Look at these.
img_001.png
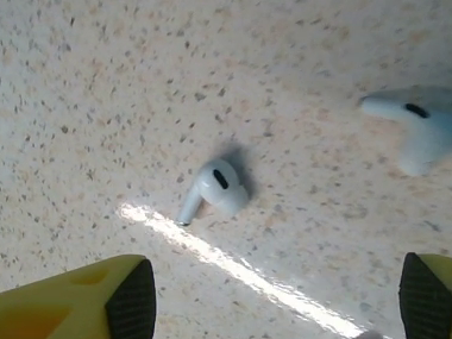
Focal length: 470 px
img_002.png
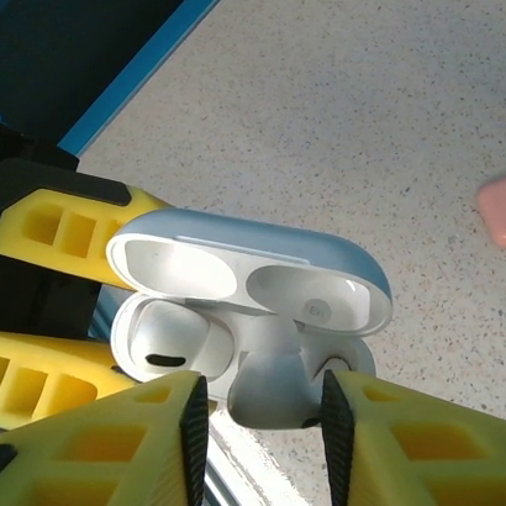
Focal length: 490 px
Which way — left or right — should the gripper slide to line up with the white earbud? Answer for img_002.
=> Left.
